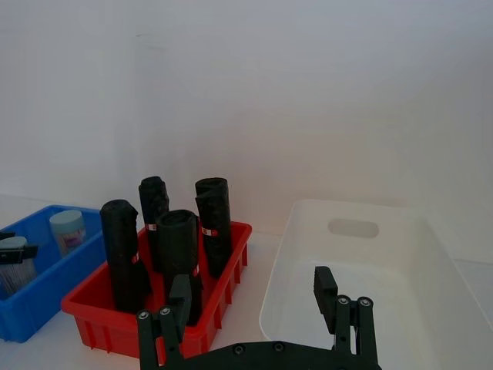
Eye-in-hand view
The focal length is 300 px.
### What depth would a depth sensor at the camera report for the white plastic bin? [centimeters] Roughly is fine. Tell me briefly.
About 38 cm.

